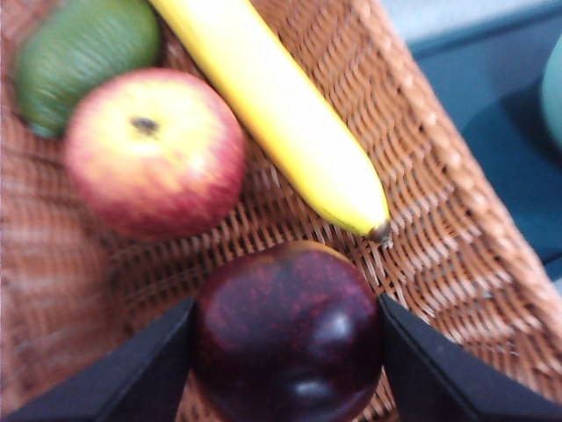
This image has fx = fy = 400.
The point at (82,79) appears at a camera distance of 0.174 meters.
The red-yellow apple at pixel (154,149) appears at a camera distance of 0.144 meters.
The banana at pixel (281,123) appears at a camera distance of 0.182 meters.
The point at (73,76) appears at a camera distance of 0.173 meters.
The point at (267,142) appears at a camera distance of 0.188 meters.
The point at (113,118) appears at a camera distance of 0.147 meters.
